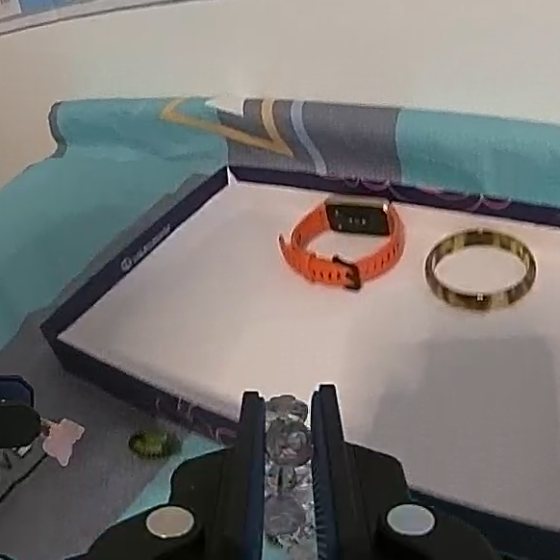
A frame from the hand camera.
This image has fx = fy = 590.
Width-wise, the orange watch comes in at 7.0 cm.
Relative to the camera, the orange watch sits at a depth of 36.3 cm.
